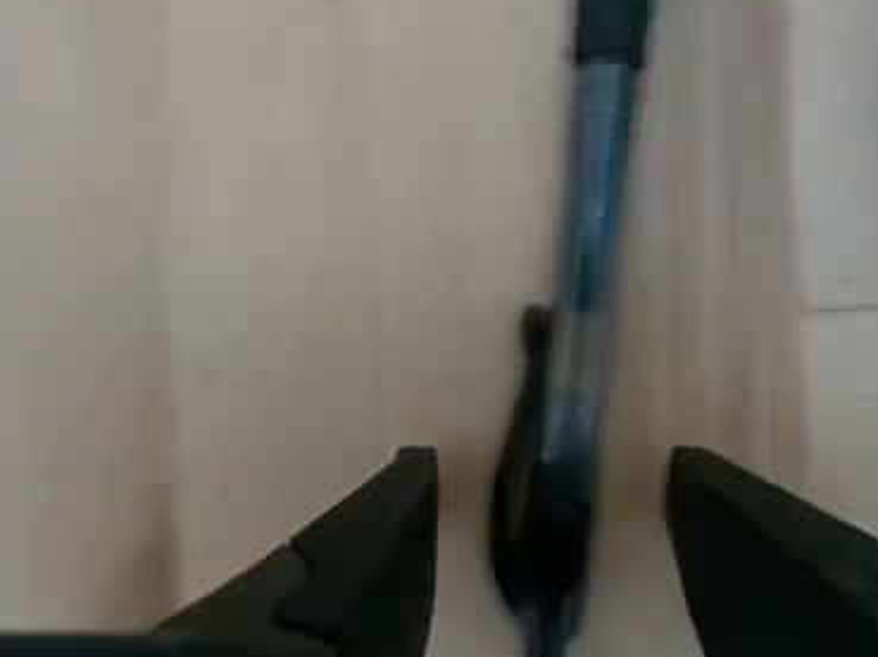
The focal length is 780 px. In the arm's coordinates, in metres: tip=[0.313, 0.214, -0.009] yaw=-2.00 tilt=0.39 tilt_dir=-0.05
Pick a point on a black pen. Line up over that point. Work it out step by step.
Black pen: at (565, 320)
Going straight down, the gripper lands at: (555, 475)
Gap right in the image ≈ 0.002 m
Gap up in the image ≈ 0.022 m
Image right, in the arm's axes = (cos(yaw), sin(yaw)) = (cos(-2.00), sin(-2.00)) = (-0.416, -0.909)
Image up, in the arm's axes = (-sin(yaw), cos(yaw)) = (0.909, -0.416)
Move = gap right * image right + gap up * image up = 0.002 * (-0.416, -0.909) + 0.022 * (0.909, -0.416) = (0.019, -0.011) m
Goal = tip + move = (0.313, 0.214) + (0.019, -0.011) = (0.332, 0.203) m
Length of the move = sqrt(0.019^2 + (-0.011)^2) = 0.022 m
Lined up to begin with (within 0.02 m)? 0.022 >= 0.02, so no
